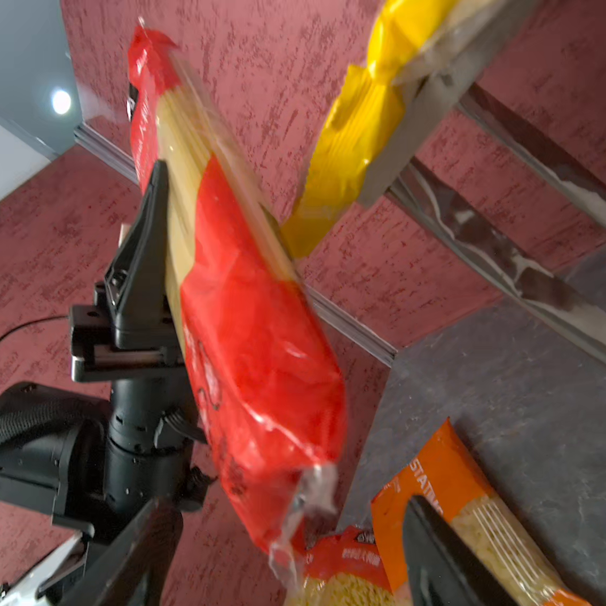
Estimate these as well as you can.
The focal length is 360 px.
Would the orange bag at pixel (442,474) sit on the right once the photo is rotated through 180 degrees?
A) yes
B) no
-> B) no
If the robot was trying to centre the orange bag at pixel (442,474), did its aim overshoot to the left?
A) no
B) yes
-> B) yes
